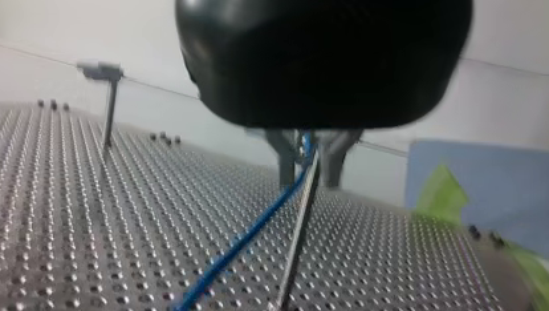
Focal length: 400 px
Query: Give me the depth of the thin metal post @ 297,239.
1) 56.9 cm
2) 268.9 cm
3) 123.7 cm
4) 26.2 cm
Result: 4
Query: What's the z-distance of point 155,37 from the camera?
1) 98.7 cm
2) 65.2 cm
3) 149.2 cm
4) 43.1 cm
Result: 3
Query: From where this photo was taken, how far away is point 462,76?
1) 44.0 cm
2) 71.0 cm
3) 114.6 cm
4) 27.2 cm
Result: 3
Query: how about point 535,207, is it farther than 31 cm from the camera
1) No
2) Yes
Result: 2
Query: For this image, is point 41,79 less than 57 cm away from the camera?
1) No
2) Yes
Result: 1
